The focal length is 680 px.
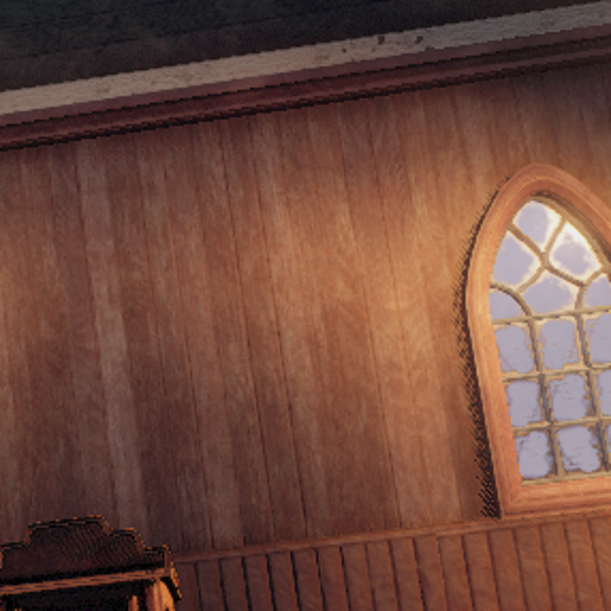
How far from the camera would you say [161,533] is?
422 cm

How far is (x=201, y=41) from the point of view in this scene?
197 inches

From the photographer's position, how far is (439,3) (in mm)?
5304

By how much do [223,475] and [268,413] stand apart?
0.50 metres

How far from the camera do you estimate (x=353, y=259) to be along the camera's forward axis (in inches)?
189

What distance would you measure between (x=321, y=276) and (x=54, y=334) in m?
1.83

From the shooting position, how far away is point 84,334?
14.5 feet

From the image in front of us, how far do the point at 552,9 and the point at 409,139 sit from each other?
127 cm

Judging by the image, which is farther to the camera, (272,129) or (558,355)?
(558,355)

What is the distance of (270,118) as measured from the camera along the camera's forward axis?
4.91 metres

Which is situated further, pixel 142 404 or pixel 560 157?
pixel 560 157

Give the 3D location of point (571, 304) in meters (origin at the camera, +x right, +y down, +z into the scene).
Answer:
(16.65, 0.31, 49.91)

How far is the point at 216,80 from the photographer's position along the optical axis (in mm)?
4811

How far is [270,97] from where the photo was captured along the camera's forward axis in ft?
16.0

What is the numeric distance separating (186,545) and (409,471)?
1510 mm

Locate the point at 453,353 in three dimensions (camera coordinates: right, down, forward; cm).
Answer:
(91, 34, 476)

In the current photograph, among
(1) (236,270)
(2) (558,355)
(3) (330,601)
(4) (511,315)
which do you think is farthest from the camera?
(4) (511,315)

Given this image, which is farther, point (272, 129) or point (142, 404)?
point (272, 129)

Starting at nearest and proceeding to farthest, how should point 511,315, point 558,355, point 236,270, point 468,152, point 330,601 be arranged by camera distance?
point 330,601, point 236,270, point 468,152, point 558,355, point 511,315

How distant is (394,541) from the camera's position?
4413 mm

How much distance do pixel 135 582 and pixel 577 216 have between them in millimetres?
3934

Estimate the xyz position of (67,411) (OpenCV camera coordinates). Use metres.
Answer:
(-1.59, 0.70, 4.29)

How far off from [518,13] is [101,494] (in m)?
4.26
